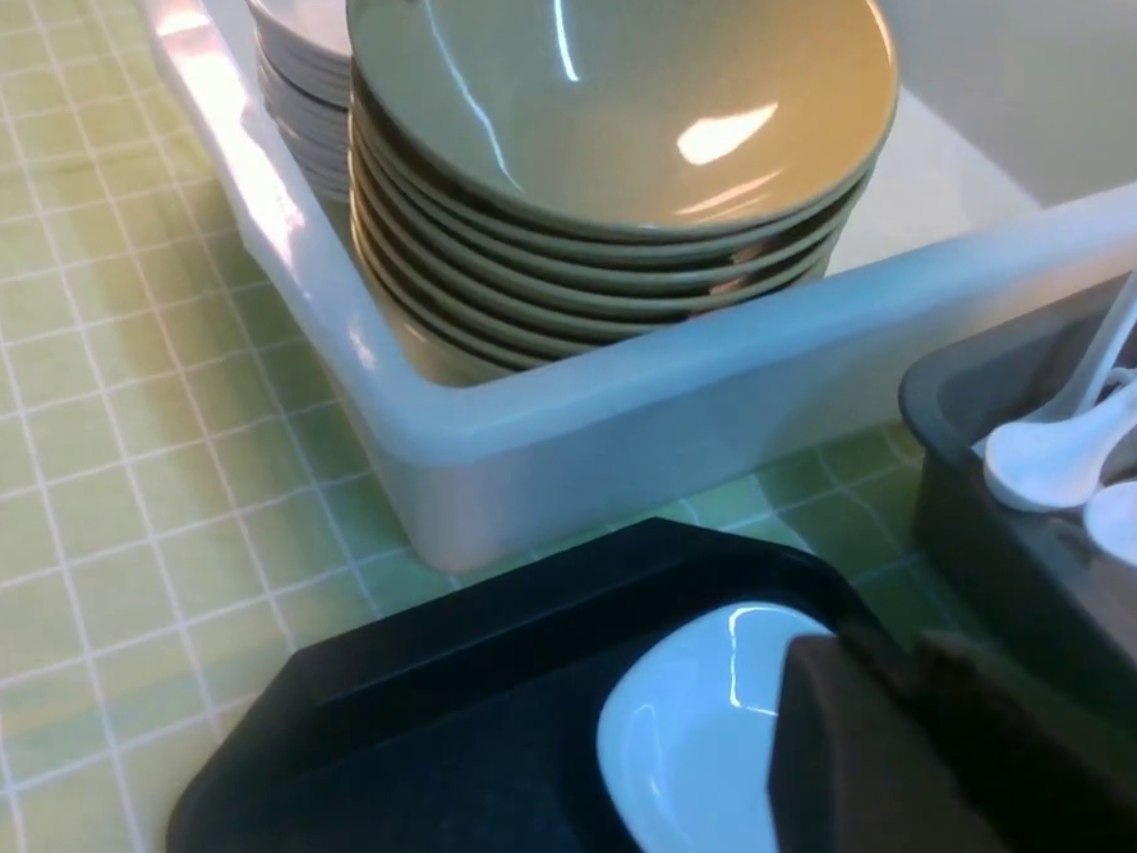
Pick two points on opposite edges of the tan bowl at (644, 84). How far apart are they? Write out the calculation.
Physical span ≈ 21.4 cm
Edge pixels: (369, 85), (897, 85)
Span in the image = 897 - 369 = 528 px
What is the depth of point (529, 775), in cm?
46.3
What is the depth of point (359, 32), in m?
0.485
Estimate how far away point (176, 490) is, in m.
0.546
